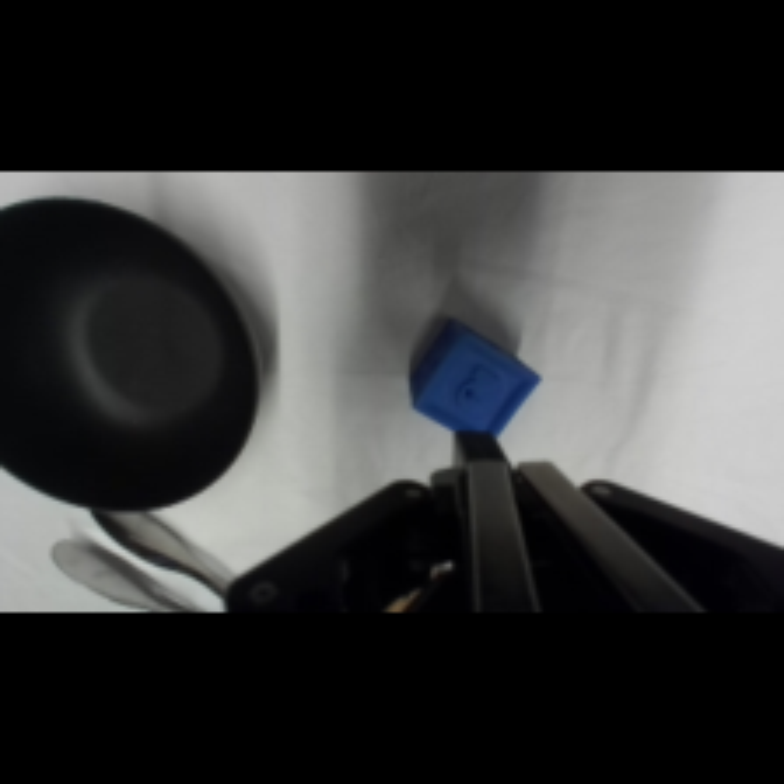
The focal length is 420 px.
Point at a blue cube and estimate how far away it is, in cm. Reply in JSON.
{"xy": [474, 383], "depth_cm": 25.0}
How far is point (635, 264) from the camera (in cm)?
27.6
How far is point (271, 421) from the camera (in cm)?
30.5
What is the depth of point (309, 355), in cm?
29.0
